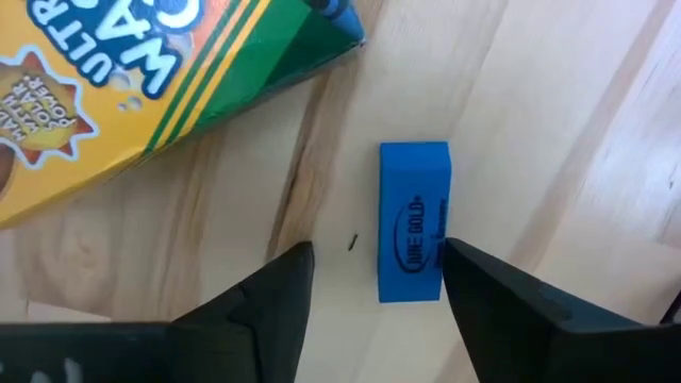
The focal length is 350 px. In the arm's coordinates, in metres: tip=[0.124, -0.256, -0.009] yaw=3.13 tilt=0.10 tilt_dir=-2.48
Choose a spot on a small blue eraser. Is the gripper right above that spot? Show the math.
Small blue eraser: at (414, 221)
Spot straight below the gripper: (375, 255)
Offset right in the image ≈ 0.012 m
Offset up in the image ≈ 0.012 m
Image right, in the arm's axes = (cos(yaw), sin(yaw)) = (cos(3.13), sin(3.13)) = (-1.000, 0.012)
Image up, in the arm's axes = (-sin(yaw), cos(yaw)) = (-0.012, -1.000)
Move = offset right × image right + offset up × image up = 0.012 × (-1.000, 0.012) + 0.012 × (-0.012, -1.000) = (-0.012, -0.012) m
New position = tip + move = (0.124, -0.256) + (-0.012, -0.012) = (0.112, -0.268) m
Length of the move = √((-0.012)² + (-0.012)²) = 0.017 m
Lined up (within 0.02 m)? 0.017 < 0.02, so yes
